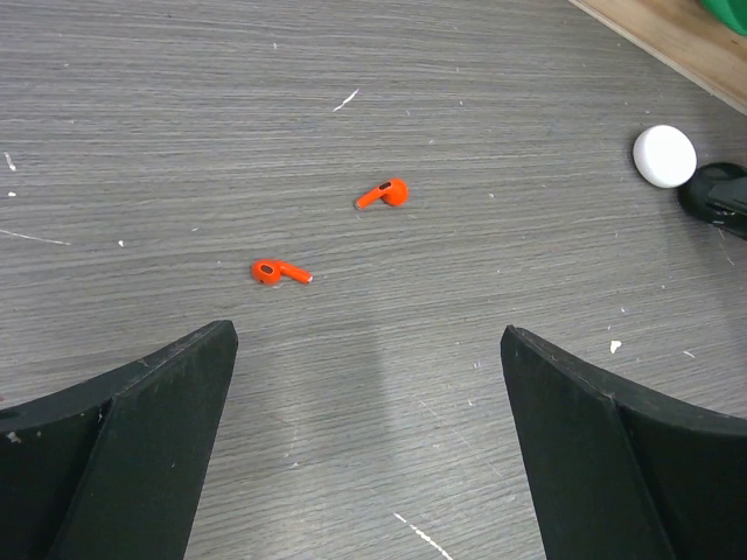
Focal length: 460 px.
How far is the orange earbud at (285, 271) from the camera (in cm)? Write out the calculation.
Real span ≈ 2.9 cm
Opposite edges: (251, 271), (306, 271)
Span in pixels = 306 - 251 = 55 px
Depth = focal length × real span / span in pixels = 460 × 2.9 / 55 = 24.3 cm
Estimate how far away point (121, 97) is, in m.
0.251
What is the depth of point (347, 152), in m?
0.283
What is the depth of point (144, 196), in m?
0.242
